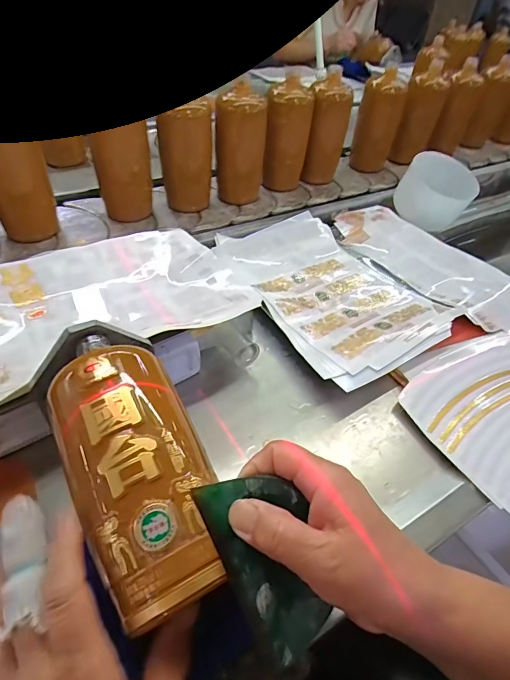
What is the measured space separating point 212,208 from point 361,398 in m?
0.433

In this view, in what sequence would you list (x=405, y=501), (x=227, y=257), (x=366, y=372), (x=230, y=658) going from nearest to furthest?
(x=230, y=658)
(x=405, y=501)
(x=366, y=372)
(x=227, y=257)

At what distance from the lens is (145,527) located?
0.209 metres

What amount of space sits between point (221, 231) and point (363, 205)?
27.9cm

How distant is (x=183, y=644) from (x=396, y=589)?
120mm

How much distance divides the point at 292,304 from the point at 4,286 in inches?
13.29

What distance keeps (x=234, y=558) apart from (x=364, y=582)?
0.223ft

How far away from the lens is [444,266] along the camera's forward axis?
23.74 inches

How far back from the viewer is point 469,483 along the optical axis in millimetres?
352

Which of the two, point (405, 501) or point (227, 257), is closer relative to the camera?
point (405, 501)

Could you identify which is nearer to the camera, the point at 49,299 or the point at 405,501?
the point at 405,501

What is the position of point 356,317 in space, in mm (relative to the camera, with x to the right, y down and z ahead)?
(130, -29, 508)

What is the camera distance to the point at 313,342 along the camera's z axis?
1.498 ft

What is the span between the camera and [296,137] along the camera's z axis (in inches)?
27.18

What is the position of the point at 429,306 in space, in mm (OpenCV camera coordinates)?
(235, -46, 534)

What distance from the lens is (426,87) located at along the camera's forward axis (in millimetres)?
813

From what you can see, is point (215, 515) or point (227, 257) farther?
point (227, 257)

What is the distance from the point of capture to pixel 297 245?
62.8cm

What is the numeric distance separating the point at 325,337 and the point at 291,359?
0.048 meters

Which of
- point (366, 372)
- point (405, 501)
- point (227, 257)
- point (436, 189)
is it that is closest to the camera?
point (405, 501)

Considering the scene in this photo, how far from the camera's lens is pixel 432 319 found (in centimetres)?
49.7

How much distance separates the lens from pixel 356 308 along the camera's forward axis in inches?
20.90

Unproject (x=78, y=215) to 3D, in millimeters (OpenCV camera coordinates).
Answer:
(-286, -202, 643)
